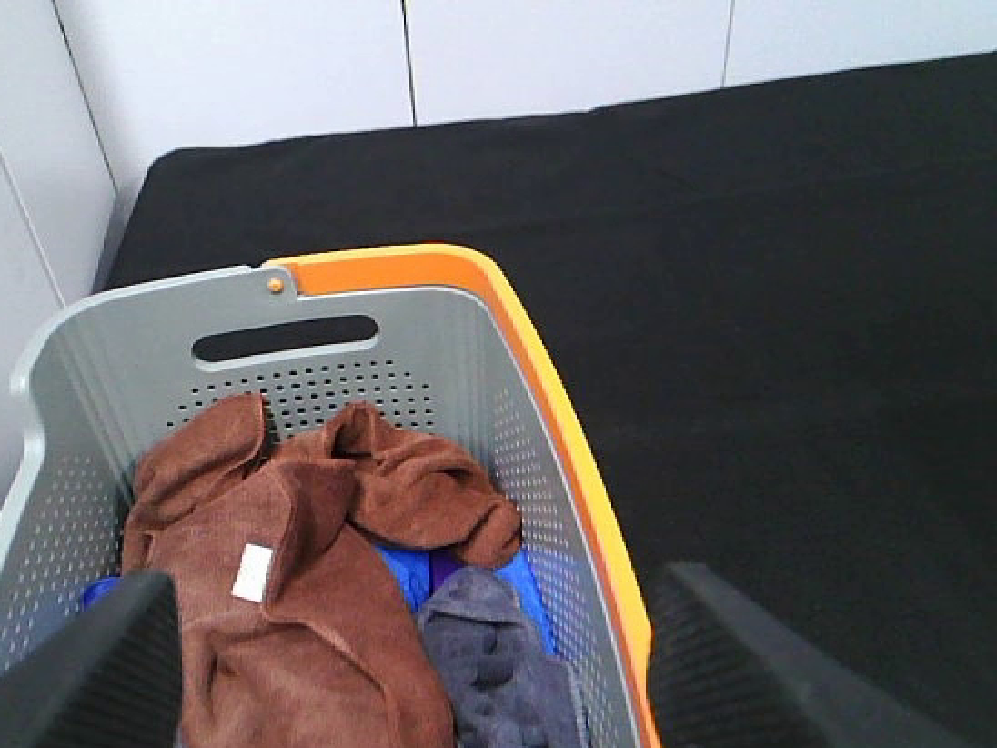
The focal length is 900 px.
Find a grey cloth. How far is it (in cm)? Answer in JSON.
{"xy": [517, 728], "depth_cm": 39.2}
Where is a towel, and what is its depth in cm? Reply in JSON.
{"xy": [308, 656], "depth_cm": 41.4}
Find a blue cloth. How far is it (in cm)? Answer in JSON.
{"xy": [406, 576], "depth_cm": 50.5}
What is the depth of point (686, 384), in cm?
69.7
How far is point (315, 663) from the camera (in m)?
0.410
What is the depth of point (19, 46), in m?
0.874
